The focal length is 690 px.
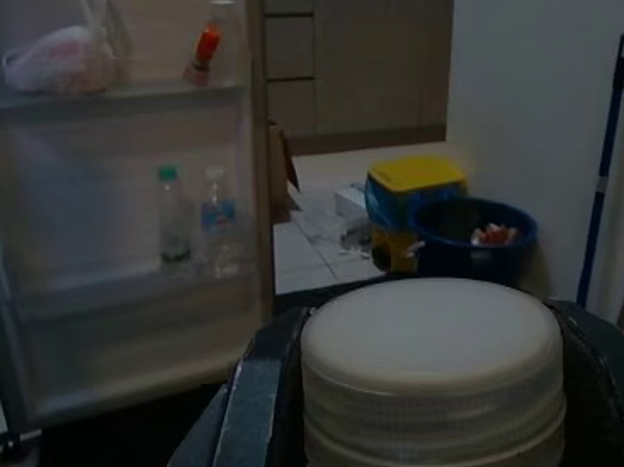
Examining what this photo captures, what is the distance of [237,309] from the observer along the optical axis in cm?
128.1

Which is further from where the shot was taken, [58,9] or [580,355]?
[58,9]

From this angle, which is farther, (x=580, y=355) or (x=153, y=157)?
(x=153, y=157)

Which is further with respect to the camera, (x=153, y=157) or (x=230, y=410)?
(x=153, y=157)

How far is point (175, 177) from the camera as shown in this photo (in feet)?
3.479

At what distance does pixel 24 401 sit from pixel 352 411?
1.227m

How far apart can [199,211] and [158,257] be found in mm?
119

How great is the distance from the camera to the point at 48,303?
112.4 centimetres

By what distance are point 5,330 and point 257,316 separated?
422mm

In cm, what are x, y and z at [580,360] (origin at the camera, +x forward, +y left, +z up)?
(8.2, -3.3, -1.6)

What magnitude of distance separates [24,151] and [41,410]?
0.453 metres

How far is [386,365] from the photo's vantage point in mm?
76

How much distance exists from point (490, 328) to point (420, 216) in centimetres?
142.8

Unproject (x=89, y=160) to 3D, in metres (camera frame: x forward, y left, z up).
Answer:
(1.067, 0.337, 0.112)

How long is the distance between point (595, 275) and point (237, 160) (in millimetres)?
707

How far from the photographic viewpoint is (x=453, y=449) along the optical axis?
0.239 ft

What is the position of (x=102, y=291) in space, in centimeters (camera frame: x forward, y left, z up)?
(114.4, 33.7, -9.3)

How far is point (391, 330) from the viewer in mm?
83

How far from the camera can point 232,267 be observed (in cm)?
117.0

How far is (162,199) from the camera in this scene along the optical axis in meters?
1.072

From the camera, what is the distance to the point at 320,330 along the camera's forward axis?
86 millimetres
